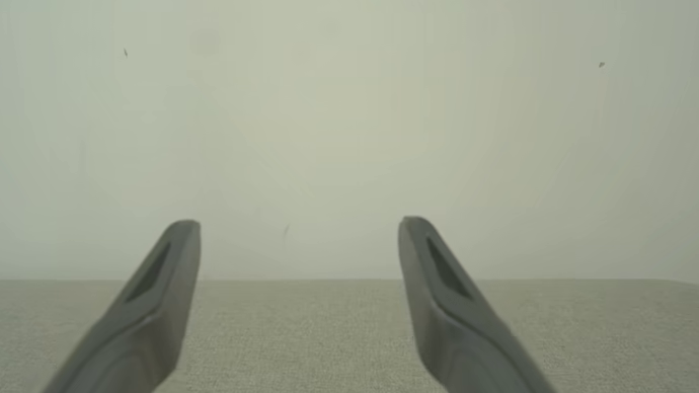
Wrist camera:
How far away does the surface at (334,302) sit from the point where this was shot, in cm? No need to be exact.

about 47cm

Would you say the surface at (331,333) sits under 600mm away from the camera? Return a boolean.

true

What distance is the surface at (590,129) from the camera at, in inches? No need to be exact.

about 24in

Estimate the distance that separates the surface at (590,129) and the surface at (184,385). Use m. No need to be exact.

about 0.54m

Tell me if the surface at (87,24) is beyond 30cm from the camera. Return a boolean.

true

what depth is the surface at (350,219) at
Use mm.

about 665mm

